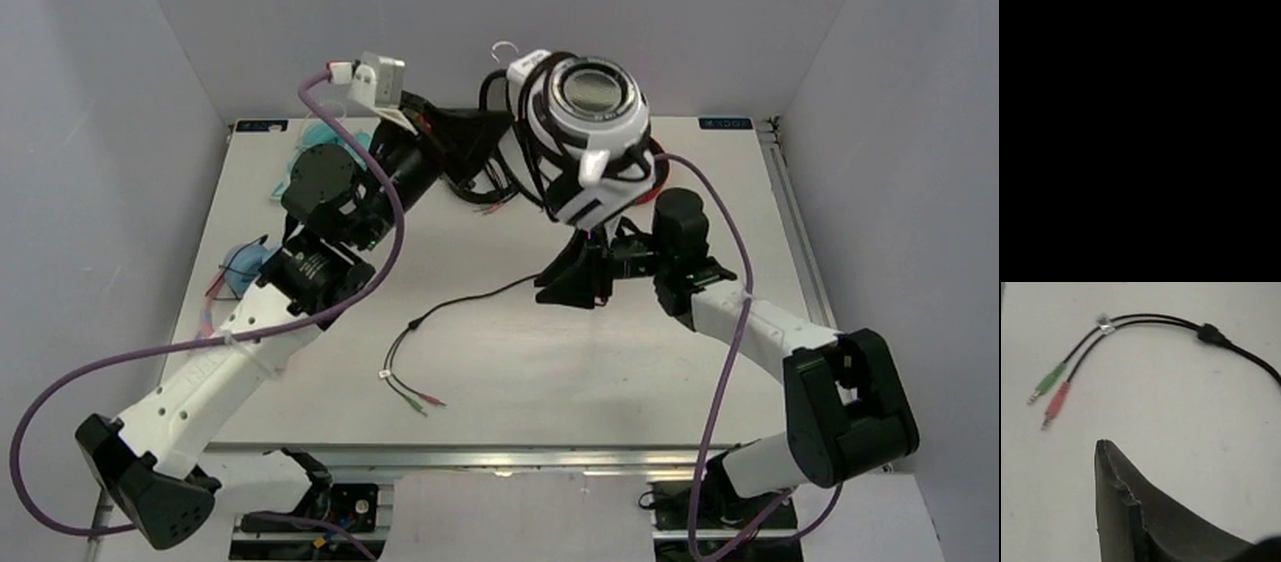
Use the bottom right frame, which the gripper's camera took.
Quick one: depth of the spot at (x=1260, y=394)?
37.1 cm.
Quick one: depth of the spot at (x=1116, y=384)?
40.8 cm.
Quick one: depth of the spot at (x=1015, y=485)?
38.3 cm.
